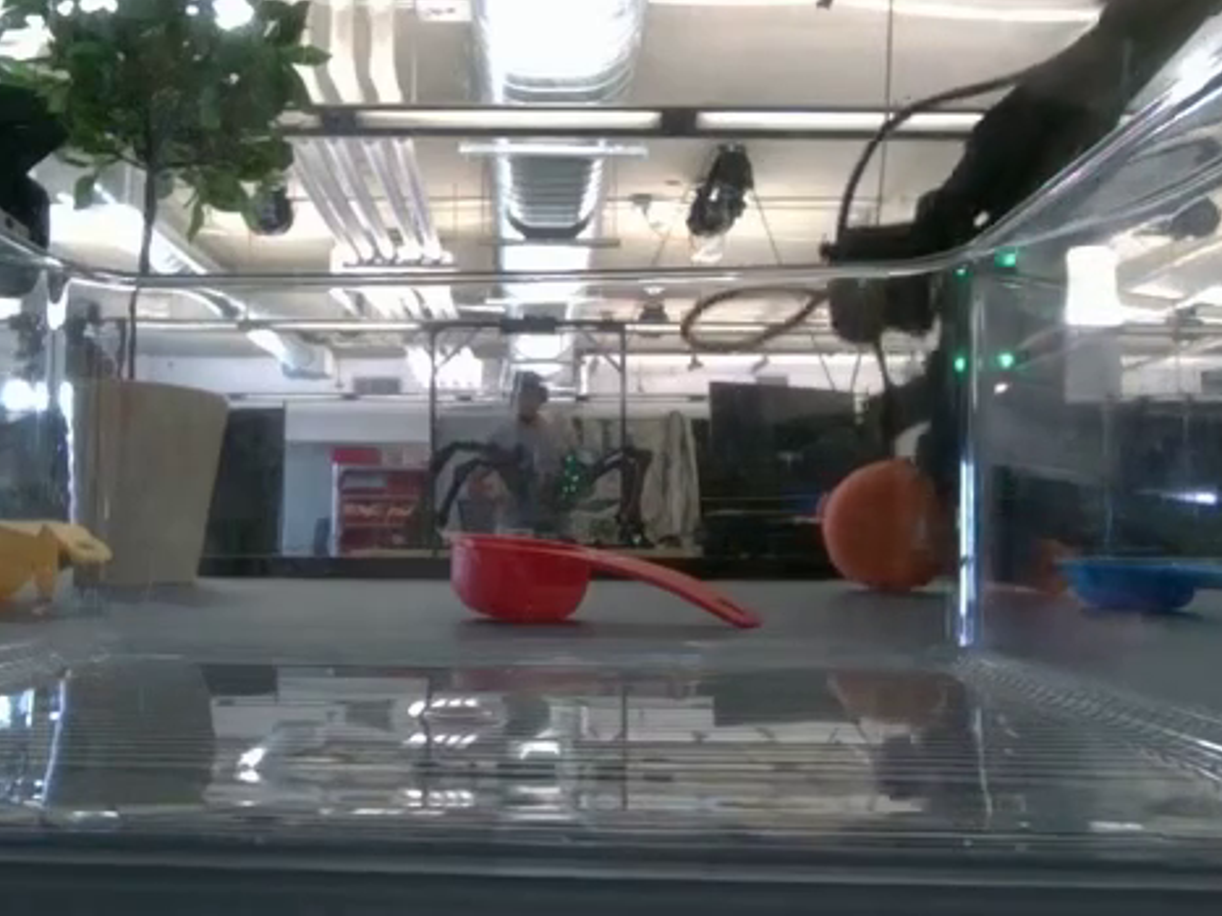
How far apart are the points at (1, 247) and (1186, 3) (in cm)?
63.4
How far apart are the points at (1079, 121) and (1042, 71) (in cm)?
3.7
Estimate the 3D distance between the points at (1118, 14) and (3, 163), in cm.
56.8
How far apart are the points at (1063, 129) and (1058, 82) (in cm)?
2.8
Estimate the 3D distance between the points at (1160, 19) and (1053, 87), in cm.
5.9
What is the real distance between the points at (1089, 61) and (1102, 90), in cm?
2.3
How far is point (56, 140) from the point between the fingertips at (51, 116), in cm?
0.9
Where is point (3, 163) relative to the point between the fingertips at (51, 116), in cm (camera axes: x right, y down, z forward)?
-2.2, 1.8, 0.5
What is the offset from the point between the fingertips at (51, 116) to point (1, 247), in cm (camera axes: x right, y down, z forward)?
-7.5, 3.4, 8.7
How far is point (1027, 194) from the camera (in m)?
0.50
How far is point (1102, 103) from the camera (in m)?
0.46
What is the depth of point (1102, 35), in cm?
47.4
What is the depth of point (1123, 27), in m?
0.47
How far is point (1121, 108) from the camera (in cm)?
48.2
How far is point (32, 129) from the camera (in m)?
0.36
